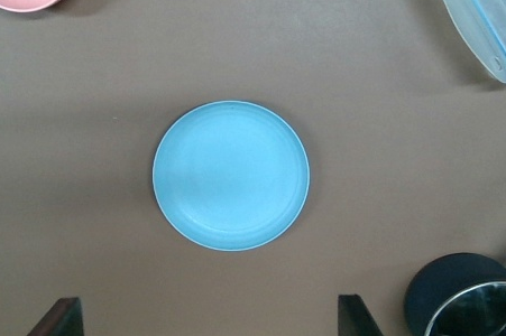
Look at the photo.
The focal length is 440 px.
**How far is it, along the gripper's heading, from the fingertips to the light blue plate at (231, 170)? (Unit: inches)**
roughly 16.1 in

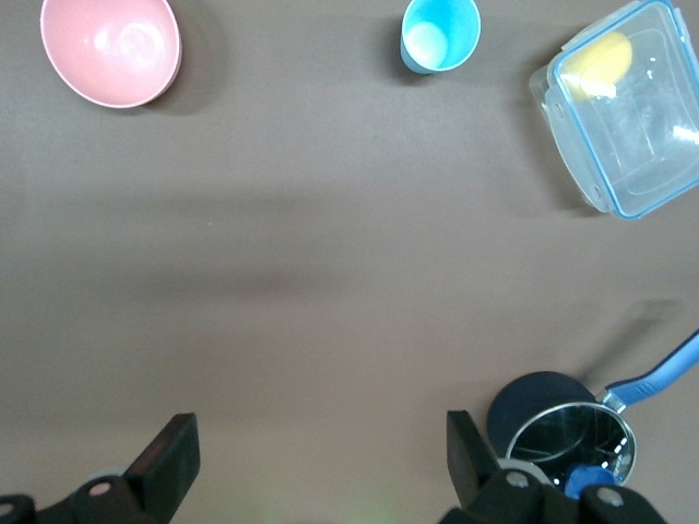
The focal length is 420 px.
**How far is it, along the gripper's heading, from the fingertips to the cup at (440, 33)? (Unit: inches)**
roughly 13.1 in

